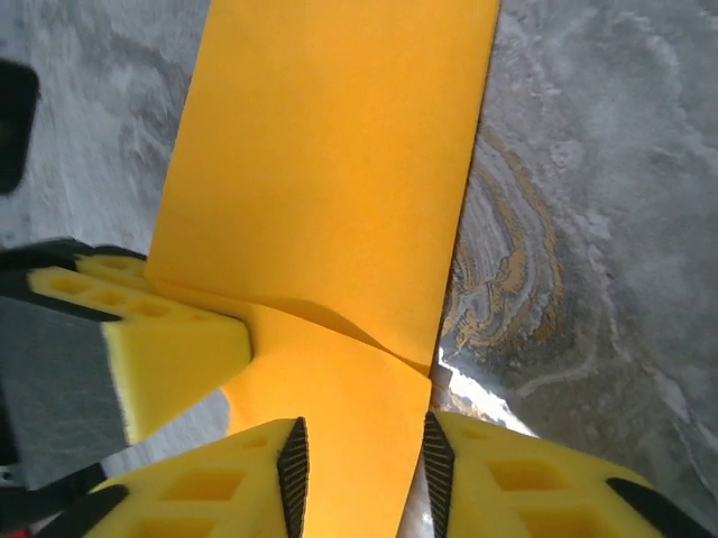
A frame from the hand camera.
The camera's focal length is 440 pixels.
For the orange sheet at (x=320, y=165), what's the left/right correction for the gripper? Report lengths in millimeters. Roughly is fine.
Should be 13 millimeters left.
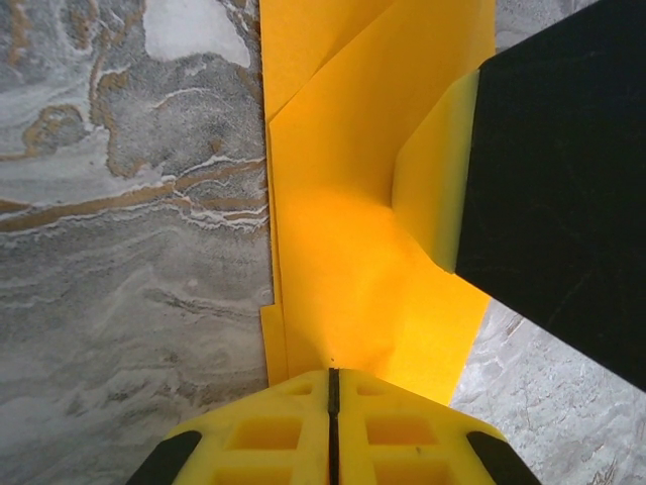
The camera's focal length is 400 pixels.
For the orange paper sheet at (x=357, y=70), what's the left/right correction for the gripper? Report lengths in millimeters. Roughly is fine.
Should be 6 millimeters right.
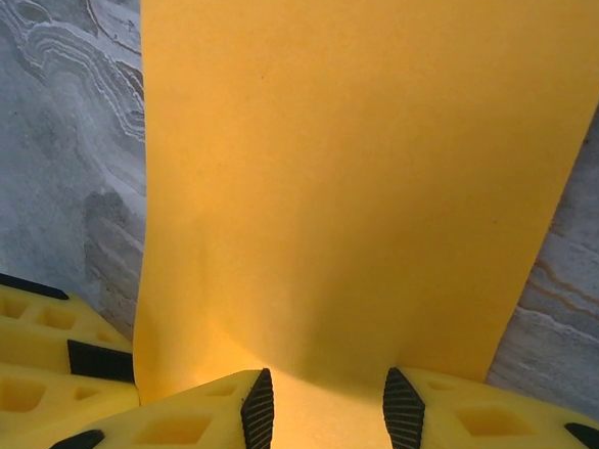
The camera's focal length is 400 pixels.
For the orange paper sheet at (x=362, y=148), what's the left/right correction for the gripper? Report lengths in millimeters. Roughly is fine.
Should be 6 millimeters right.
